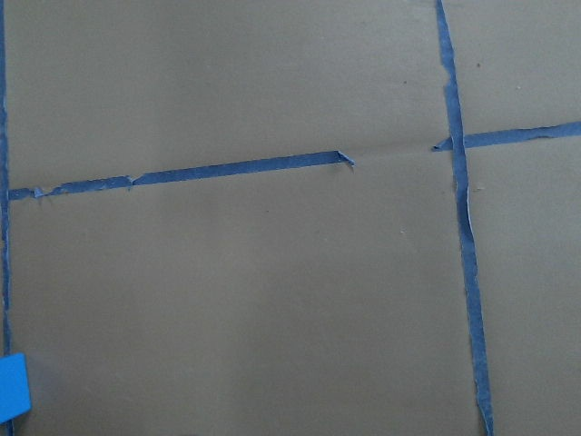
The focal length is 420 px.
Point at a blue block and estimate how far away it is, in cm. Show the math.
Location: (14, 394)
Opposite edges: (15, 354), (15, 416)
Apparent span = 416 − 354 = 62 px
Physical span ≈ 5.0 cm
Distance from the camera = focal length × physical span / apparent span = 420 × 5.0 / 62 = 33.9 cm
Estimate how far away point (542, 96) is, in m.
0.311
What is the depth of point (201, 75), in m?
0.358
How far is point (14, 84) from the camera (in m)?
0.390
